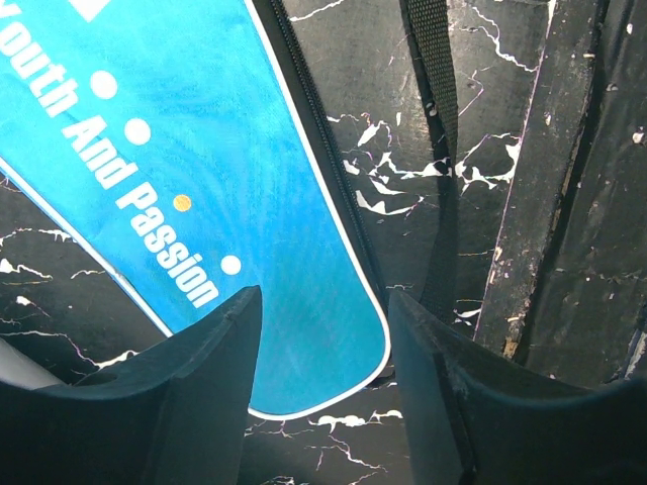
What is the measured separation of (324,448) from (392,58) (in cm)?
23.2

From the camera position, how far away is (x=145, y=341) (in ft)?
0.827

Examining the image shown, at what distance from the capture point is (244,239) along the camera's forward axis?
0.708ft

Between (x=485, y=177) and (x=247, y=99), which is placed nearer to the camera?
(x=247, y=99)

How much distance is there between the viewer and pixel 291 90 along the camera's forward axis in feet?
0.680

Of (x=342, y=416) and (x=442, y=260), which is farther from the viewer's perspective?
(x=342, y=416)

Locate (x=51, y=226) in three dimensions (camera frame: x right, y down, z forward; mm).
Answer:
(-143, -8, 231)

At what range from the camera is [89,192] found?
0.684 feet

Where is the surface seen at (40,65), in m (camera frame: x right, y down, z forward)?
(-0.124, -0.078, 0.193)

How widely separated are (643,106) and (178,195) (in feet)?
0.772

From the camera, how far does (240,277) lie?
0.221 meters

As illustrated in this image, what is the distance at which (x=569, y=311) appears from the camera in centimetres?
25.4

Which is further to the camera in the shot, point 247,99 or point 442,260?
point 442,260

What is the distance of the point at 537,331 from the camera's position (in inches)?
10.22

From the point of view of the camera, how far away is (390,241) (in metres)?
0.235

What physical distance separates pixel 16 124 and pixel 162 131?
0.065 m

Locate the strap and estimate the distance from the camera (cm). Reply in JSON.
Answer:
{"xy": [429, 101], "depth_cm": 21.2}

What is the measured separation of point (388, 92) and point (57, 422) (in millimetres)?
198
